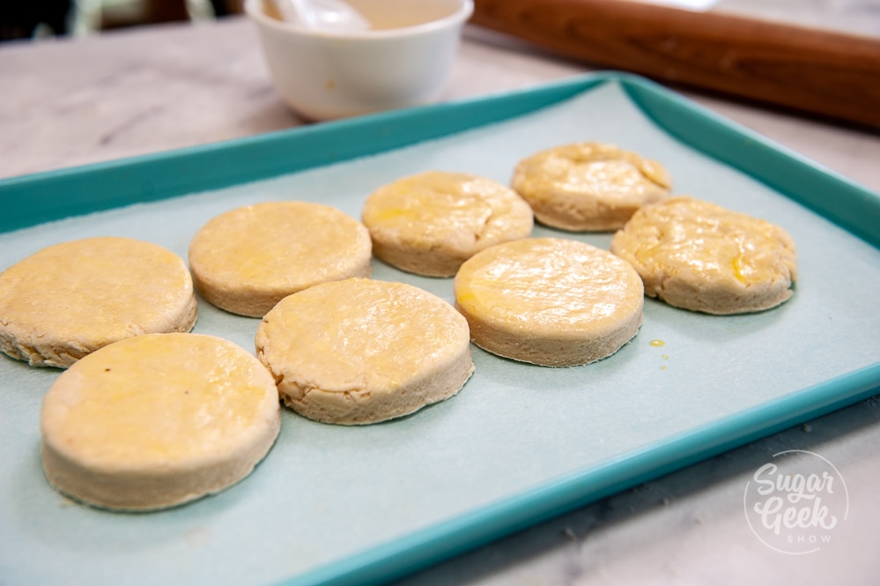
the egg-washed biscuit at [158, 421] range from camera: 28.1 cm
